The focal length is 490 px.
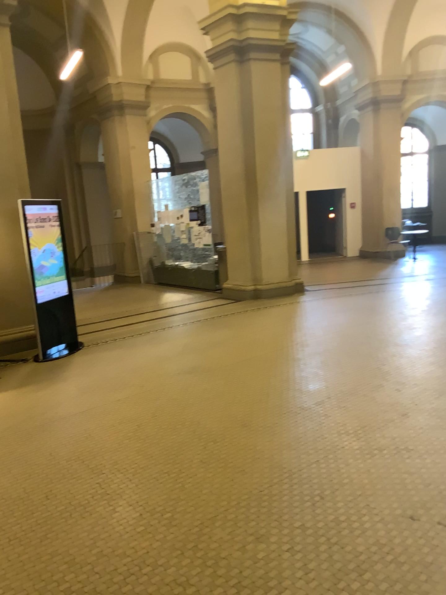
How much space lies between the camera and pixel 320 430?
3365 millimetres

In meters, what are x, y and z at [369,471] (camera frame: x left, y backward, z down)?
(-0.84, -2.80, 1.03)

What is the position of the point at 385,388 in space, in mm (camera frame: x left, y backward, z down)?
(-1334, -4004, 792)

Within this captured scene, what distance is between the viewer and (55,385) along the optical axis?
4.68m

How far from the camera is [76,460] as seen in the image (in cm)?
319

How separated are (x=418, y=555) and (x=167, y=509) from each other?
4.02 feet

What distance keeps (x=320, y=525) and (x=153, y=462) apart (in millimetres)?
1155

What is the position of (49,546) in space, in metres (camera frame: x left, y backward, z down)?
(0.83, -2.36, 1.22)

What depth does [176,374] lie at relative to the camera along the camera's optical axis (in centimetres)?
478

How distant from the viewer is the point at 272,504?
2561 millimetres

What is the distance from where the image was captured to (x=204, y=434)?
11.3 ft

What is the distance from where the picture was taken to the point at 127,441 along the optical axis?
3400 millimetres

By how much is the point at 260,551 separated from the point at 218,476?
679mm

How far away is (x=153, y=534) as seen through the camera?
7.82 ft

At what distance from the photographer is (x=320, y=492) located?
104 inches
